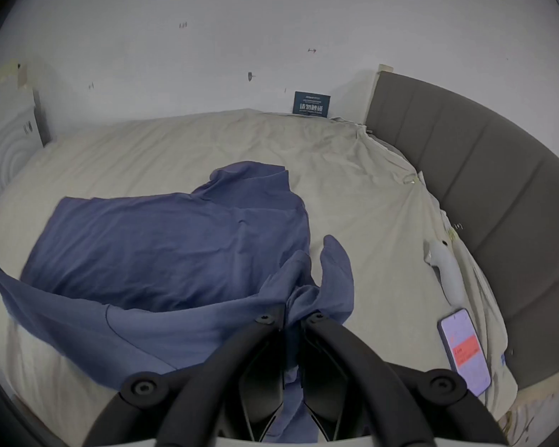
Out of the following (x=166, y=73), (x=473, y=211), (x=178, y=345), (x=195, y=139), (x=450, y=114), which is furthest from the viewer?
(x=166, y=73)

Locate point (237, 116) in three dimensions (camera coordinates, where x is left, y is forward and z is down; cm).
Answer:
(17.6, 73.7, -43.2)

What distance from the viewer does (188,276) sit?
25.2 cm

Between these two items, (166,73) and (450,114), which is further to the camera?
(166,73)

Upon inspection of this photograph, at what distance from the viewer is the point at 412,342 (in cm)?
21.3

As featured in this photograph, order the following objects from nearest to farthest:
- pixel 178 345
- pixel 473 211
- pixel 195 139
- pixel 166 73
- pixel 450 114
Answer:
pixel 178 345 → pixel 473 211 → pixel 450 114 → pixel 195 139 → pixel 166 73

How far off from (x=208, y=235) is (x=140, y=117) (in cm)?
98.0

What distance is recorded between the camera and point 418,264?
300 mm

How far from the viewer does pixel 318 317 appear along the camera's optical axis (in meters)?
0.086

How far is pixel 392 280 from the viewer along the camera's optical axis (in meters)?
0.278

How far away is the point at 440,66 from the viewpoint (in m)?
0.645

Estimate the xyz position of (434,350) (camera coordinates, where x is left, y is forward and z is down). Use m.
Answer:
(-0.223, 0.201, 0.191)

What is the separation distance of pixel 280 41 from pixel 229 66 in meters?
0.257

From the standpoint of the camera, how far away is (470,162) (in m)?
0.281

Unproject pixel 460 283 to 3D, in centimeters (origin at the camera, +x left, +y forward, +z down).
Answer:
(-30.8, 24.3, 10.7)

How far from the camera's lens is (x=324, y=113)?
907 millimetres

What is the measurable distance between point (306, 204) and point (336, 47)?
0.840 meters

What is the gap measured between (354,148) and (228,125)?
1.451 feet

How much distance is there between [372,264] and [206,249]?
256mm

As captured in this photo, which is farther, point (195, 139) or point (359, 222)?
point (195, 139)

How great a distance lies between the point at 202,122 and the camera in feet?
2.187

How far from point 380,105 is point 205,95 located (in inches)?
30.45

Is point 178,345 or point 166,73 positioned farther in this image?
point 166,73
